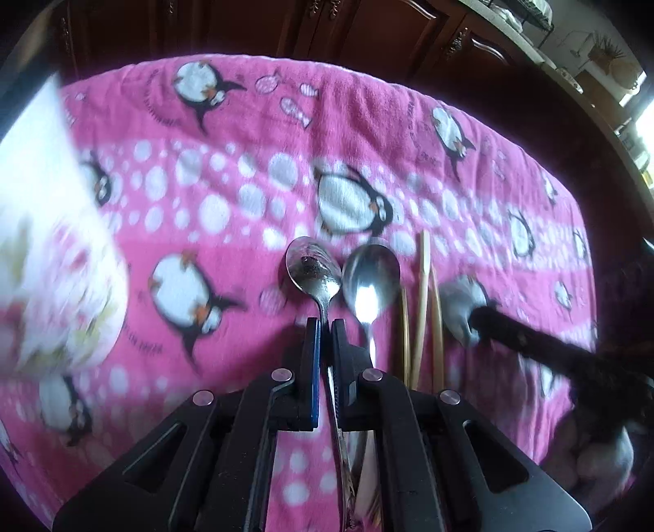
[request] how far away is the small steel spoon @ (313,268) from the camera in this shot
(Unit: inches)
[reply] approx. 5.2 inches
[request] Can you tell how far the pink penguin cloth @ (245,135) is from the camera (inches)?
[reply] approx. 5.4 inches
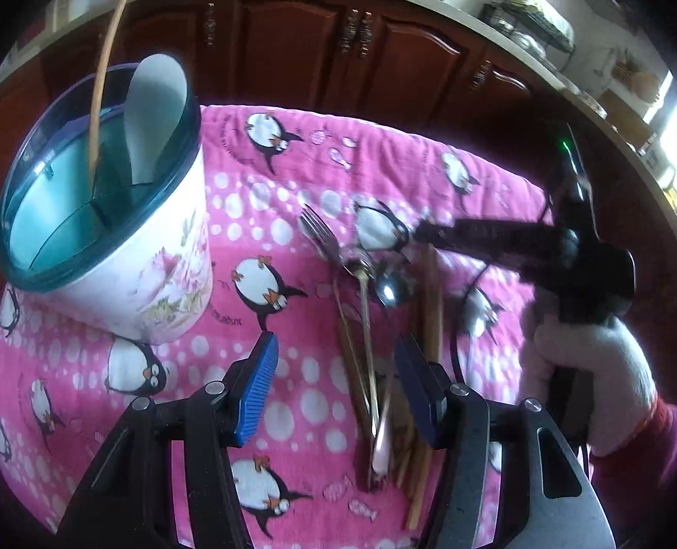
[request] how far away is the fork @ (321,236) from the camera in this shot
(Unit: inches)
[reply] approx. 8.3 inches
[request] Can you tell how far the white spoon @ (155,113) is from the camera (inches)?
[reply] approx. 3.4 inches
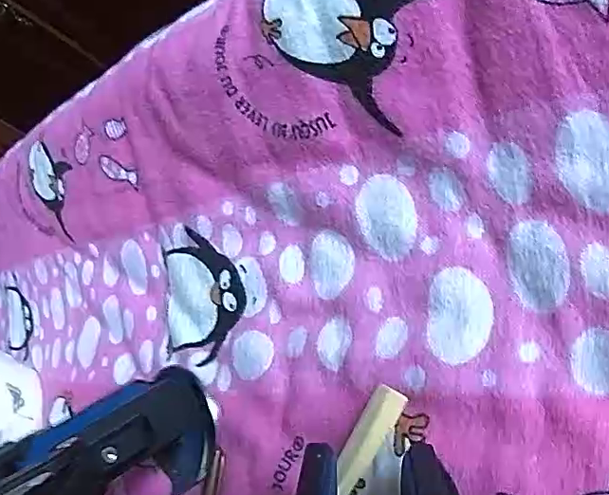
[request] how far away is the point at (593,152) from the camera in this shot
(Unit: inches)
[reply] approx. 4.8 inches
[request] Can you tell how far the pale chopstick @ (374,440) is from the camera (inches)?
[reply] approx. 5.5 inches
